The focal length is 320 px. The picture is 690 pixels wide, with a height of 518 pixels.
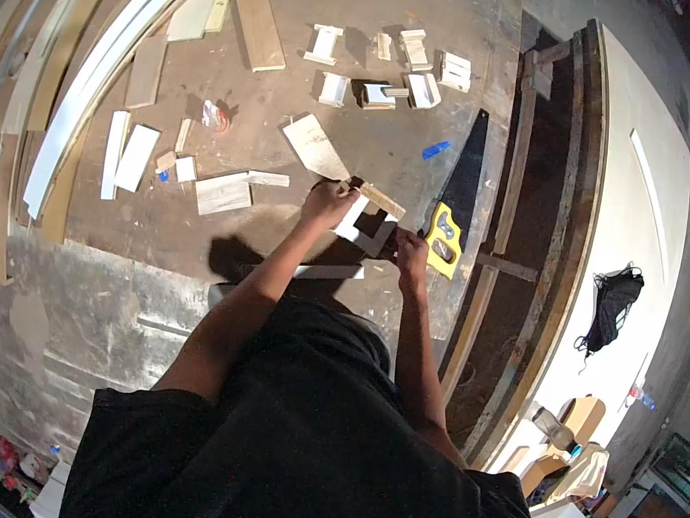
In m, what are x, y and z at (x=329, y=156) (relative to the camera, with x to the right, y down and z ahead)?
(-0.030, -0.199, 0.588)

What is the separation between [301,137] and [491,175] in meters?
0.43

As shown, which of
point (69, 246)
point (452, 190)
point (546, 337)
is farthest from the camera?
point (69, 246)

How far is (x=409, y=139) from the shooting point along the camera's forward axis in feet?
2.04

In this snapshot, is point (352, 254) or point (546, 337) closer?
point (352, 254)

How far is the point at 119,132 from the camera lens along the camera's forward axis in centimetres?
48.0

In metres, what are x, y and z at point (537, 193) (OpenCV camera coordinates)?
(1.109, -0.388, 1.539)

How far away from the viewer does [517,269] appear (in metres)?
1.14

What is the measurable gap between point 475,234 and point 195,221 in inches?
23.61

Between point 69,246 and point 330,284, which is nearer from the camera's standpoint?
point 330,284

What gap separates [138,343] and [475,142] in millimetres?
1550

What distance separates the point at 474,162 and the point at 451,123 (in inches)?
3.91

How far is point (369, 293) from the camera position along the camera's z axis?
2.159 feet

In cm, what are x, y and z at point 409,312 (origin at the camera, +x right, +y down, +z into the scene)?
(11.0, 9.0, 51.9)

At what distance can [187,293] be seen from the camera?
4.092 feet

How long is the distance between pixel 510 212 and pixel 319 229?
1.11 metres

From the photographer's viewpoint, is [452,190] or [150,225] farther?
[452,190]

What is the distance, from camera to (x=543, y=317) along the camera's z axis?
91.4 cm

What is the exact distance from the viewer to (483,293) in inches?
51.01

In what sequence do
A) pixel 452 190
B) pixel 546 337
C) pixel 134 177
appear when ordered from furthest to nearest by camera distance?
pixel 546 337, pixel 452 190, pixel 134 177

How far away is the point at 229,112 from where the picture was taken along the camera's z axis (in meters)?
0.55

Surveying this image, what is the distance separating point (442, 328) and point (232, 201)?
53.6 centimetres

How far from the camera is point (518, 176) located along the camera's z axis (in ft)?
3.99
